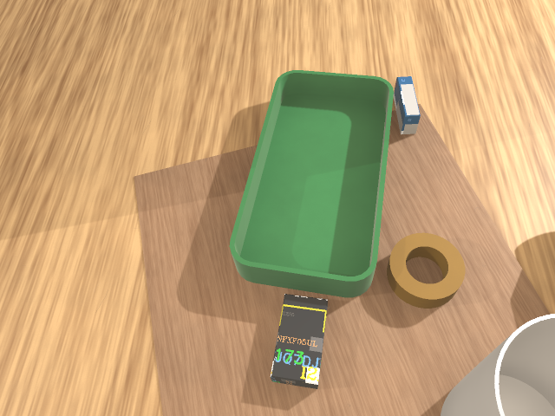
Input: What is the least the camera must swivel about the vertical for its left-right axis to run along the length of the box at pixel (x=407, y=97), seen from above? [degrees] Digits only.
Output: 90
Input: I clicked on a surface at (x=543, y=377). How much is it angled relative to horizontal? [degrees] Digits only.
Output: 89
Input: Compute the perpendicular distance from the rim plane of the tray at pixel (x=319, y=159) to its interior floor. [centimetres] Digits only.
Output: 3
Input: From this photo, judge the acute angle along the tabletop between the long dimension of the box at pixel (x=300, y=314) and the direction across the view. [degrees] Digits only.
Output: 80
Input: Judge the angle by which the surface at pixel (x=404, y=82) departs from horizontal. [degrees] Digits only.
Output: 0
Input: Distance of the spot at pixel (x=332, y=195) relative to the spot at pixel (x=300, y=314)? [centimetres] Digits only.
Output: 12
